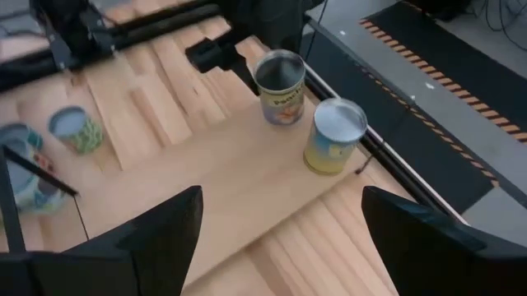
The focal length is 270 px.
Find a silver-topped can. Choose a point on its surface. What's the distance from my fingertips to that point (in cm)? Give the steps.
Where the fingertips would meet: at (286, 195), depth ≈ 10.9 cm
Silver-topped can: at (72, 127), depth ≈ 44.1 cm
Ahead = object depth − fingertip depth = 44.1 − 10.9 = 33.2 cm
Right of the fingertips ≈ -32.4 cm
Down from the fingertips ≈ -5.6 cm
Straight-line distance = √(ahead² + right² + down²) = √(33.2² + (-32.4)² + (-5.6)²) = 46.7 cm
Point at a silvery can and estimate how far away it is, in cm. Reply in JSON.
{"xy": [39, 197], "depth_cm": 38.4}
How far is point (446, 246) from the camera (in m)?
0.065
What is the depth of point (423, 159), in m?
1.460
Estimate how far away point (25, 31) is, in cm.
64.9
